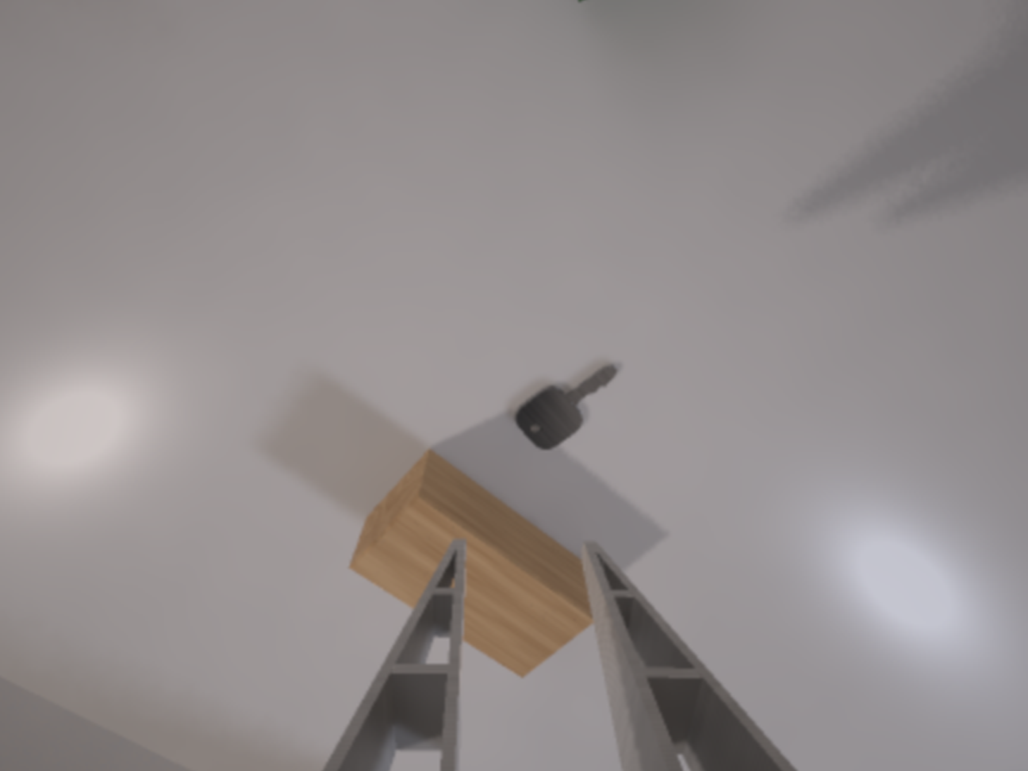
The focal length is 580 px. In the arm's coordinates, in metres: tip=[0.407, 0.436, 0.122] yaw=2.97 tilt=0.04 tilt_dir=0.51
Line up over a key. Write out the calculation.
Key: at (558, 410)
Going straight down, the gripper lands at: (513, 376)
Offset right in the picture ≈ 0.016 m
Offset up in the picture ≈ -0.011 m
Picture right, in the arm's axes = (cos(yaw), sin(yaw)) = (cos(2.97), sin(2.97)) = (-0.985, 0.171)
Picture up, in the arm's axes = (-sin(yaw), cos(yaw)) = (-0.171, -0.985)
Move = offset right × picture right + offset up × picture up = 0.016 × (-0.985, 0.171) + (-0.011) × (-0.171, -0.985) = (-0.014, 0.014) m
Target = tip + move = (0.407, 0.436) + (-0.014, 0.014) = (0.393, 0.450) m
Length of the move = √((-0.014)² + 0.014²) = 0.01980 m
Already lined up (within 0.02 m)? 0.01980 < 0.02, so yes
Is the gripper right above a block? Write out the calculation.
Block: at (505, 562)
Going straight down, the gripper lands at: (513, 376)
Offset right in the picture ≈ -0.001 m
Offset up in the picture ≈ -0.056 m
Picture right, in the arm's axes = (cos(yaw), sin(yaw)) = (cos(2.97), sin(2.97)) = (-0.985, 0.171)
Picture up, in the arm's axes = (-sin(yaw), cos(yaw)) = (-0.171, -0.985)
Move = offset right × picture right + offset up × picture up = -0.001 × (-0.985, 0.171) + (-0.056) × (-0.171, -0.985) = (0.011, 0.055) m
Target = tip + move = (0.407, 0.436) + (0.011, 0.055) = (0.418, 0.491) m
Length of the move = √(0.011² + 0.055²) = 0.056 m
Lined up (within 0.02 m)? 0.056 ≥ 0.02, so no
